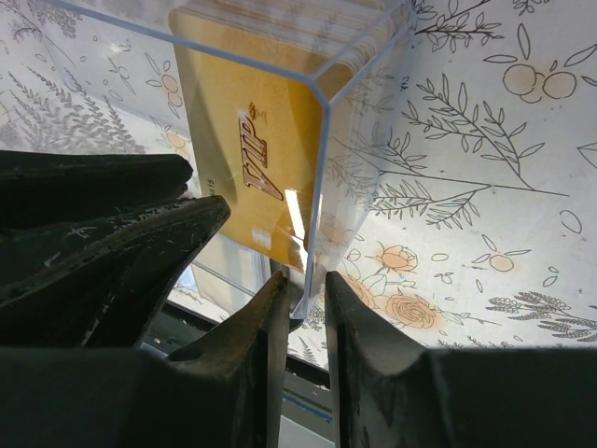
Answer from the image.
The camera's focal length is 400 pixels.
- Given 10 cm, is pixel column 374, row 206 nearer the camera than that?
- no
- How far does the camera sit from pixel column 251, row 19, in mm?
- Its depth is about 122 mm.
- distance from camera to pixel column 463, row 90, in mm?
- 127 mm from the camera.
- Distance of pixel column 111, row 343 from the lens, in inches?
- It's roughly 4.8 in from the lens.
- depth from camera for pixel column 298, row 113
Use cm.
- 10.6 cm or so.
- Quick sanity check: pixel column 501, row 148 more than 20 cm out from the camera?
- no
